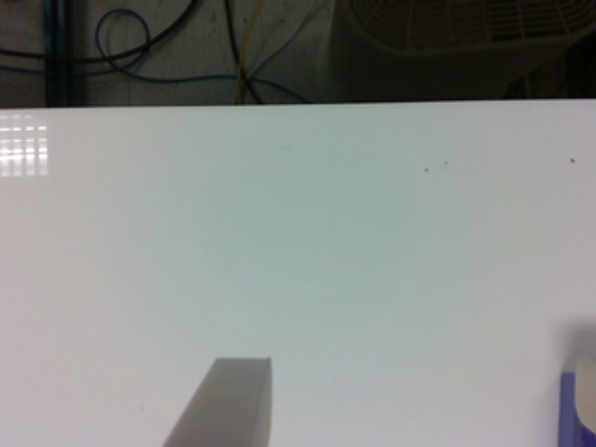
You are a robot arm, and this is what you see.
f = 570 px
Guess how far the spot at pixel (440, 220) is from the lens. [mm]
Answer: About 313 millimetres
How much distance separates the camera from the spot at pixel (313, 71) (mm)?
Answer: About 1274 millimetres
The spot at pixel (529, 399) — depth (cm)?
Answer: About 31 centimetres
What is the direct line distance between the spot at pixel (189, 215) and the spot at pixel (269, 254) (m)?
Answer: About 0.05 metres
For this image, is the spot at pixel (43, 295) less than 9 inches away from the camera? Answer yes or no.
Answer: No
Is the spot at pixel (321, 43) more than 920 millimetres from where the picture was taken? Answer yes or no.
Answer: Yes
